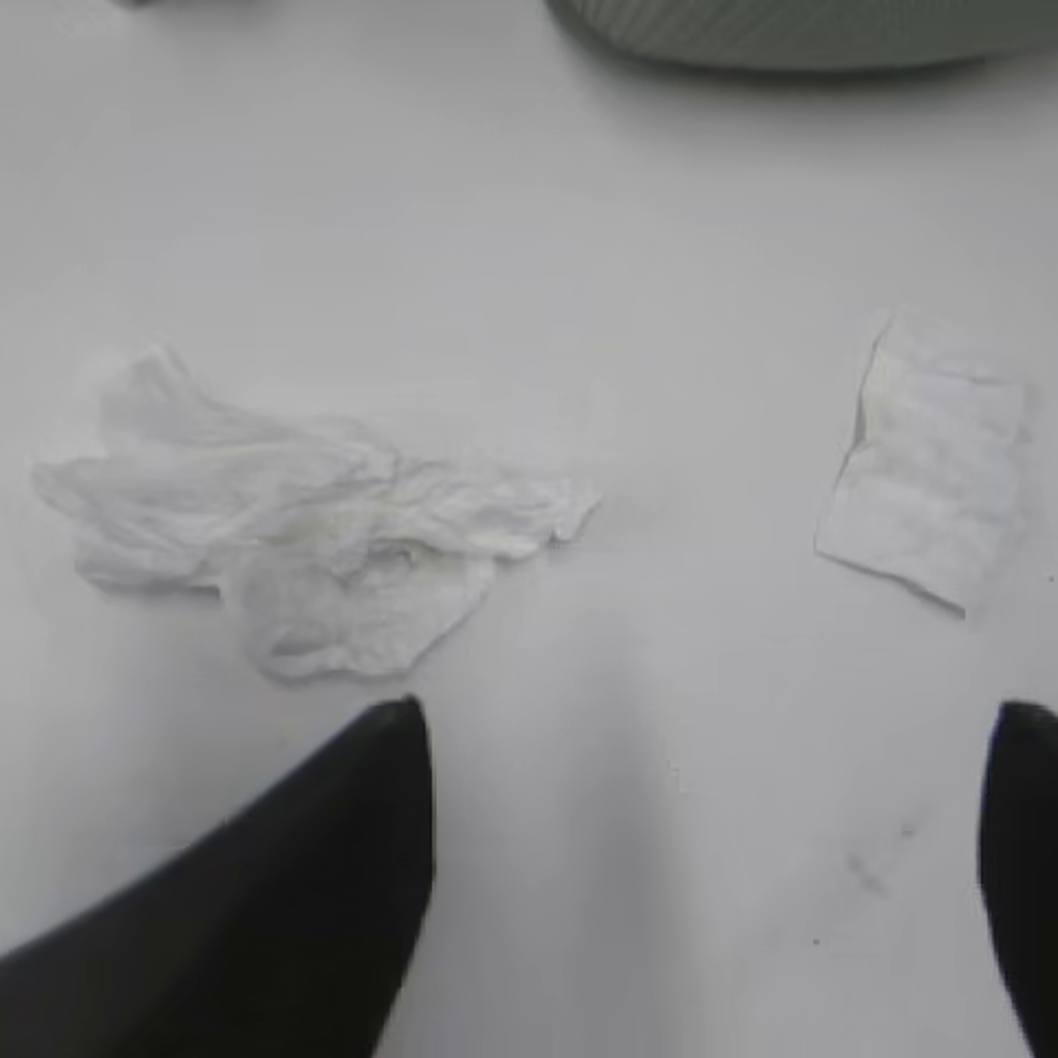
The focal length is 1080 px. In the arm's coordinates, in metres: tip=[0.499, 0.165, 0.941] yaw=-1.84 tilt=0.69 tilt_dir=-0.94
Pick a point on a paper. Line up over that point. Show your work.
Paper: at (347, 549)
Spot straight below the gripper: (391, 724)
Gap right in the image ~ -0.016 m
Gap up in the image ~ 0.041 m
Image right, in the arm's axes = (cos(yaw), sin(yaw)) = (cos(-1.84), sin(-1.84)) = (-0.266, -0.964)
Image up, in the arm's axes = (-sin(yaw), cos(yaw)) = (0.964, -0.266)
Move = gap right * image right + gap up * image up = -0.016 * (-0.266, -0.964) + 0.041 * (0.964, -0.266) = (0.044, 0.005) m
New position = tip + move = (0.499, 0.165) + (0.044, 0.005) = (0.543, 0.170) m
Distance to move = sqrt(0.044**2 + 0.005**2) = 0.044 m
Already lined up (within 0.02 m)? 0.044 >= 0.02, so no
